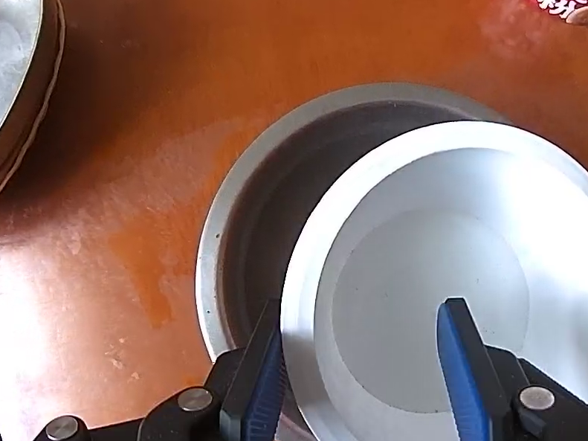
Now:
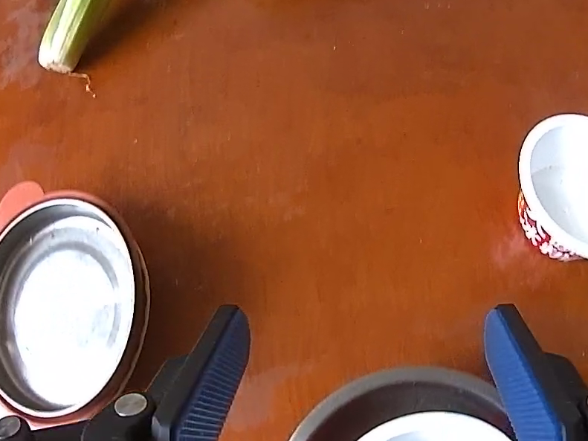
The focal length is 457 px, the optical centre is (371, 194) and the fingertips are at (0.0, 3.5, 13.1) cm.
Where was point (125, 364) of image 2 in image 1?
[21, 117]
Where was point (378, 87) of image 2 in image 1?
out of view
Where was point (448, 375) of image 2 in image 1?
[432, 95]
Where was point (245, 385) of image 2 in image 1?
[175, 149]
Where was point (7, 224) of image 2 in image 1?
out of view
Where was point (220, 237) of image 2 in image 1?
out of view
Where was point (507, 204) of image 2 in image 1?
out of view
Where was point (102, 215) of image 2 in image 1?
out of view
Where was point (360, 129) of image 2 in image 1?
out of view
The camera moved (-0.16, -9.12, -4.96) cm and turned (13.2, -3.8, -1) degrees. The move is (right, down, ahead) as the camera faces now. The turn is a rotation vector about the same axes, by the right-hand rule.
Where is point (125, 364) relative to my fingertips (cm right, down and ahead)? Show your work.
In image 1: (21, 117)
Lens distortion: too large to triangulate
Depth ≈ 21.1 cm
Right of the camera ≈ -13.4 cm
Down from the camera ≈ 9.3 cm
From the fingertips = (right, down, depth) − fingertips = (-13.4, 9.3, 21.1) − (0.0, 3.5, 13.1) = (-13.4, 5.8, 8.0) cm
Between the fingers? no
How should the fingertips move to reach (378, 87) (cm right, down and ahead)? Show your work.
In image 1: out of view, so can't triangulate
Depth ≈ 36.2 cm
Right of the camera = (x − centre x) × depth ÷ focal length = (378 − 371) × 36.2 ÷ 457 = 0.6 cm
Down from the camera = (y − centre y) × depth ÷ focal length = (87 − 194) × 36.2 ÷ 457 = -8.5 cm
From the fingertips = (right, down, depth) − fingertips = (0.6, -8.5, 36.2) − (0.0, 3.5, 13.1) = (0.6, -12.0, 23.1) cm
Between the fingers? no
